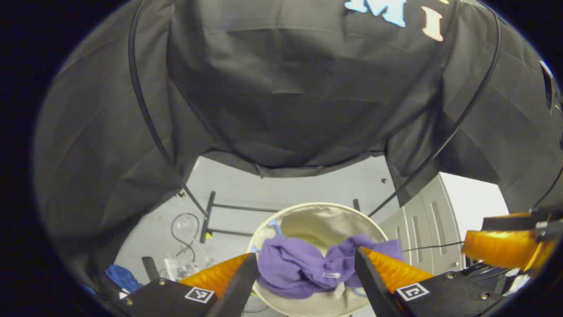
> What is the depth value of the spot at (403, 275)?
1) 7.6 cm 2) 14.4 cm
1) 7.6 cm
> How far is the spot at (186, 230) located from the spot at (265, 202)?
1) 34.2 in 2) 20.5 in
2) 20.5 in
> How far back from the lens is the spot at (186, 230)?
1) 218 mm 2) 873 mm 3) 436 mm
2) 873 mm
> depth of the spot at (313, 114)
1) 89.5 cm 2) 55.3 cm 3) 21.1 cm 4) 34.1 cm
1) 89.5 cm
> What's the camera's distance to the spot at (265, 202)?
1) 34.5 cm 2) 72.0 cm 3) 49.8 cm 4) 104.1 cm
4) 104.1 cm
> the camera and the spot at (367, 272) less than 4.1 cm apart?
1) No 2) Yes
1) No
